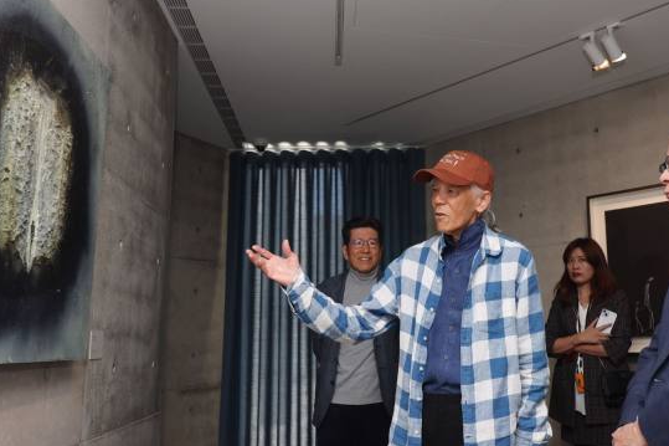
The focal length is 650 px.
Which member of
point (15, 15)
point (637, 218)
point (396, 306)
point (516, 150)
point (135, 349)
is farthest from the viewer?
point (516, 150)

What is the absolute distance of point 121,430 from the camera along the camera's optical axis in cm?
253

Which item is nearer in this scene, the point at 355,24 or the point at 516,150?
the point at 355,24

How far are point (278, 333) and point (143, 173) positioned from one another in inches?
89.6

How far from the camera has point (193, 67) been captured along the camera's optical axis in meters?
3.62

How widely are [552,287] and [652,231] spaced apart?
0.74m

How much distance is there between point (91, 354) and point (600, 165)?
9.77 ft

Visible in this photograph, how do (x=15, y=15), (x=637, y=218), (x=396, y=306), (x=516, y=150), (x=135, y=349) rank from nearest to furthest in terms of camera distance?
1. (x=15, y=15)
2. (x=396, y=306)
3. (x=135, y=349)
4. (x=637, y=218)
5. (x=516, y=150)

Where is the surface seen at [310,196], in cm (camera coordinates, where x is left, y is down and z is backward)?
(17, -20, -501)

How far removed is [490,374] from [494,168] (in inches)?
118

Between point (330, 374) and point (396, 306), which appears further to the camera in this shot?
point (330, 374)

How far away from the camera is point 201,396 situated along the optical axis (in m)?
4.71

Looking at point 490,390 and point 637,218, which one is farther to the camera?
point 637,218

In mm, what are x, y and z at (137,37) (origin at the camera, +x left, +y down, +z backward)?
(776, -733, -2668)

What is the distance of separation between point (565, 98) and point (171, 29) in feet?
7.65

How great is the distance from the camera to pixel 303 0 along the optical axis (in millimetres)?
2901

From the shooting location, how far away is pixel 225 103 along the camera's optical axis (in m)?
4.18

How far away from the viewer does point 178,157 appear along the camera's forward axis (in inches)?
186

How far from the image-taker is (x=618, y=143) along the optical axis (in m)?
3.72

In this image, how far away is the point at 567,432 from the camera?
308 centimetres

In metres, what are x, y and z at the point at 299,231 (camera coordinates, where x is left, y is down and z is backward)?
(0.26, 0.07, -4.96)

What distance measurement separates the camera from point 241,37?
10.8 ft

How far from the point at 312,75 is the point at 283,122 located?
841 mm
